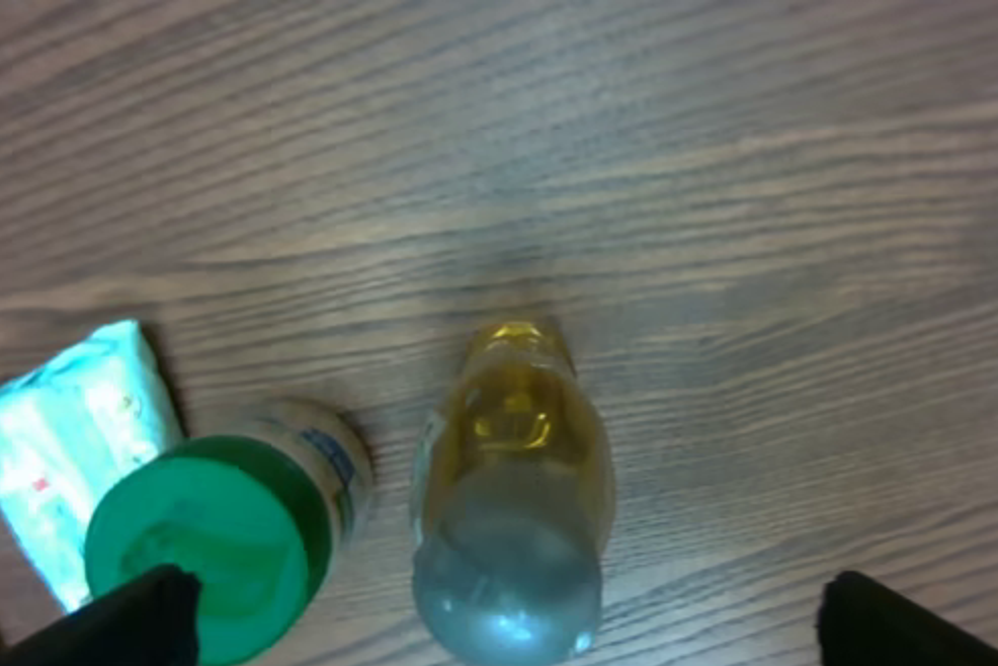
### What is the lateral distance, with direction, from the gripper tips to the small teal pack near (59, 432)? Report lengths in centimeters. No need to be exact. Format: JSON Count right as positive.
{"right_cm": -17}

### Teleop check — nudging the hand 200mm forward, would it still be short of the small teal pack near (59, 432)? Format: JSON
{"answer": false}

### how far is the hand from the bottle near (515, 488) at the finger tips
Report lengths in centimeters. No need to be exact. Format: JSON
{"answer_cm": 2}

